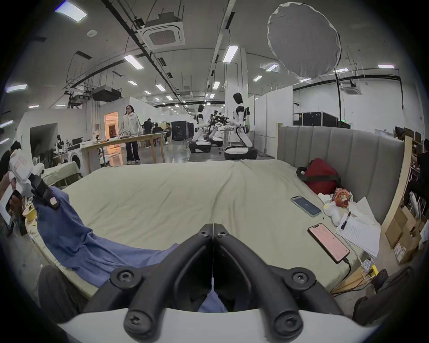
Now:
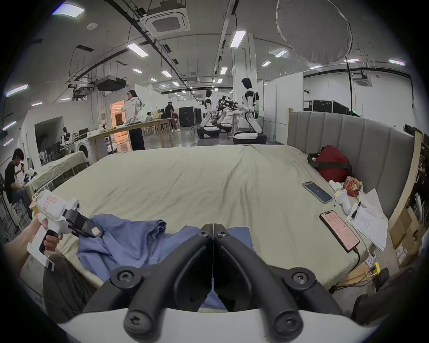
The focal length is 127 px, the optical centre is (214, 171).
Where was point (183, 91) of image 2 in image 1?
[176, 105]
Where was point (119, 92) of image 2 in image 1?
[114, 103]
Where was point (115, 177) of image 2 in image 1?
[106, 192]
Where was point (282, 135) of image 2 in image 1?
[273, 149]
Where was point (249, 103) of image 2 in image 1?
[240, 118]
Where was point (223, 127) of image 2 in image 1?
[214, 141]
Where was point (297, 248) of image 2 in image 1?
[284, 263]
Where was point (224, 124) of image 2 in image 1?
[216, 139]
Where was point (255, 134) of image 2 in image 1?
[246, 148]
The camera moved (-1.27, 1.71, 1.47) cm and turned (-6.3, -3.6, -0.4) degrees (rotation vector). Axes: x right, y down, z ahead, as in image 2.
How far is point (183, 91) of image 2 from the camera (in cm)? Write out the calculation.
Match in image 1: (176, 105)
Lens distortion: too large to triangulate
Depth ≈ 683.3 cm
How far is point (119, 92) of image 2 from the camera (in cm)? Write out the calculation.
Match in image 1: (114, 103)
Lens distortion: too large to triangulate
Depth ≈ 493.5 cm
